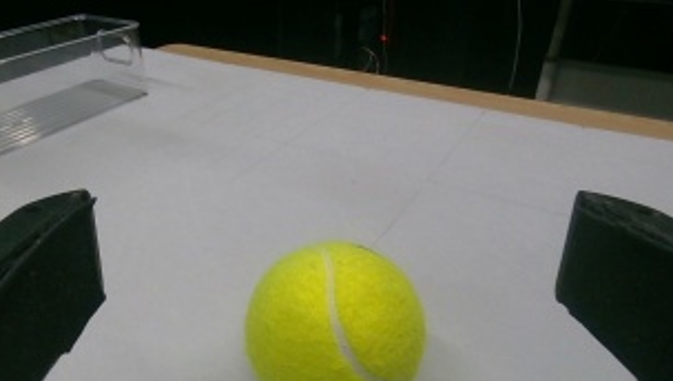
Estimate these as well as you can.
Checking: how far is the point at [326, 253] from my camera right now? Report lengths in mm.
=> Around 169 mm.
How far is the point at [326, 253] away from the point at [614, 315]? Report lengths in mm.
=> Around 98 mm.
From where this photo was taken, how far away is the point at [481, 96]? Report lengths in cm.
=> Around 51.2 cm.
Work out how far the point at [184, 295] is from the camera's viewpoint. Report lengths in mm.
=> Around 240 mm.
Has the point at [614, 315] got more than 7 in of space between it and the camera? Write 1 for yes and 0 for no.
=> 0
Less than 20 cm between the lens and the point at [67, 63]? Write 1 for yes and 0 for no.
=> 0
